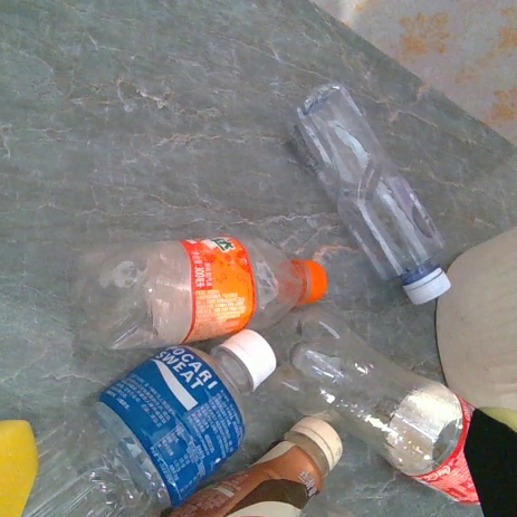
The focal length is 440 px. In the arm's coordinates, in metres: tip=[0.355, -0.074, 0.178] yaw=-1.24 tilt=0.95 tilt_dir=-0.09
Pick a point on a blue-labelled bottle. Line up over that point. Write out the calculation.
Blue-labelled bottle: pixel (128, 458)
Going straight down, the gripper lands at: (125, 438)
Offset right in the image ~ 0.003 m
Offset up in the image ~ -0.007 m
Image right, in the arm's axes = (cos(yaw), sin(yaw)) = (cos(-1.24), sin(-1.24)) = (0.325, -0.946)
Image up, in the arm's axes = (-sin(yaw), cos(yaw)) = (0.946, 0.325)
Move = offset right * image right + offset up * image up = 0.003 * (0.325, -0.946) + (-0.007) * (0.946, 0.325) = (-0.006, -0.005) m
Target = tip + move = (0.355, -0.074) + (-0.006, -0.005) = (0.349, -0.079) m
Distance to move = sqrt((-0.006)**2 + (-0.005)**2) = 0.008 m
Lined up to begin with (within 0.02 m)? 0.008 < 0.02, so yes
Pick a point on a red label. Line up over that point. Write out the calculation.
Red label: pixel (451, 477)
Going straight down, the gripper lands at: (125, 438)
Offset right in the image ~ 0.203 m
Offset up in the image ~ -0.023 m
Image right, in the arm's axes = (cos(yaw), sin(yaw)) = (cos(-1.24), sin(-1.24)) = (0.325, -0.946)
Image up, in the arm's axes = (-sin(yaw), cos(yaw)) = (0.946, 0.325)
Move = offset right * image right + offset up * image up = 0.203 * (0.325, -0.946) + (-0.023) * (0.946, 0.325) = (0.044, -0.200) m
Target = tip + move = (0.355, -0.074) + (0.044, -0.200) = (0.399, -0.274) m
Distance to move = sqrt(0.044**2 + (-0.200)**2) = 0.205 m
Lined up to begin with (within 0.02 m)? 0.205 >= 0.02, so no
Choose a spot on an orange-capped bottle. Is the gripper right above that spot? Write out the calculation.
Orange-capped bottle: pixel (153, 295)
Going straight down, the gripper lands at: (125, 438)
Offset right in the image ~ 0.008 m
Offset up in the image ~ 0.064 m
Image right, in the arm's axes = (cos(yaw), sin(yaw)) = (cos(-1.24), sin(-1.24)) = (0.325, -0.946)
Image up, in the arm's axes = (-sin(yaw), cos(yaw)) = (0.946, 0.325)
Move = offset right * image right + offset up * image up = 0.008 * (0.325, -0.946) + 0.064 * (0.946, 0.325) = (0.063, 0.013) m
Target = tip + move = (0.355, -0.074) + (0.063, 0.013) = (0.418, -0.061) m
Distance to move = sqrt(0.063**2 + 0.013**2) = 0.064 m
Lined up (within 0.02 m)? 0.064 >= 0.02, so no
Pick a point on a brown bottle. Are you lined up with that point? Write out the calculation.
Brown bottle: pixel (262, 499)
Going straight down, the gripper lands at: (125, 438)
Offset right in the image ~ 0.073 m
Offset up in the image ~ -0.028 m
Image right, in the arm's axes = (cos(yaw), sin(yaw)) = (cos(-1.24), sin(-1.24)) = (0.325, -0.946)
Image up, in the arm's axes = (-sin(yaw), cos(yaw)) = (0.946, 0.325)
Move = offset right * image right + offset up * image up = 0.073 * (0.325, -0.946) + (-0.028) * (0.946, 0.325) = (-0.003, -0.078) m
Target = tip + move = (0.355, -0.074) + (-0.003, -0.078) = (0.352, -0.152) m
Distance to move = sqrt((-0.003)**2 + (-0.078)**2) = 0.078 m
Lined up (within 0.02 m)? 0.078 >= 0.02, so no
